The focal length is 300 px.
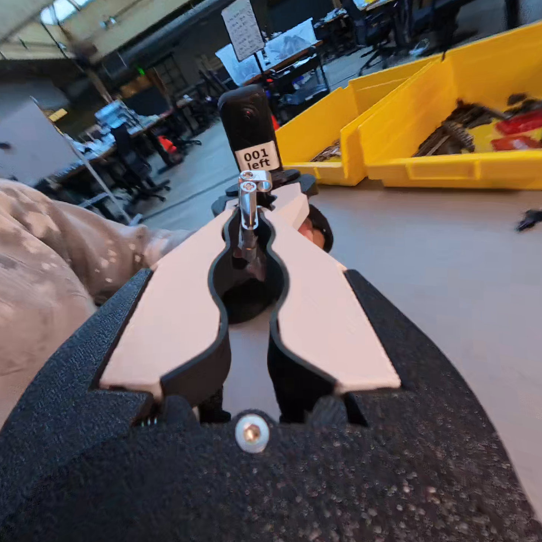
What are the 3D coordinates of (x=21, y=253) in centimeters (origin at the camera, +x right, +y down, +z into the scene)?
(-24.0, -1.9, 27.0)

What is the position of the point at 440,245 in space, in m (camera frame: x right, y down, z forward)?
(0.180, -0.032, 0.331)

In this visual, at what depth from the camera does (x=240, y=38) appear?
1.914 metres

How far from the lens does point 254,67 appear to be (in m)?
2.569

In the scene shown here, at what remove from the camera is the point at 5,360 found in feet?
0.712

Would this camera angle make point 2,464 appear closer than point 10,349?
Yes

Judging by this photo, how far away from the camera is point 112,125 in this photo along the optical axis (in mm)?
3500

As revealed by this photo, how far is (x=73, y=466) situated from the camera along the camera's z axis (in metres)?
0.049

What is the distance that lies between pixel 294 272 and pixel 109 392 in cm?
5.8

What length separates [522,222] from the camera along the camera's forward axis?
0.990ft

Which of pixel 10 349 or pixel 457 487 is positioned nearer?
pixel 457 487

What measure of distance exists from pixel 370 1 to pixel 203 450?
5.988m

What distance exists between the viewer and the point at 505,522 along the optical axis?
0.171ft

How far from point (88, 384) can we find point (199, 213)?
291.3 centimetres

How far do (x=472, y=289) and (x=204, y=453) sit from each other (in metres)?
0.294

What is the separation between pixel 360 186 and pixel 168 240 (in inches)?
12.68

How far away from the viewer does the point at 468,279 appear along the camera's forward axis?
28.7cm

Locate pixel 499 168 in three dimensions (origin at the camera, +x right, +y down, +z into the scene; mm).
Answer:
(238, -111, 320)

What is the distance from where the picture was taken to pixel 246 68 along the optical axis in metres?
2.570

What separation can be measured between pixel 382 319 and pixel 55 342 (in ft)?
0.919
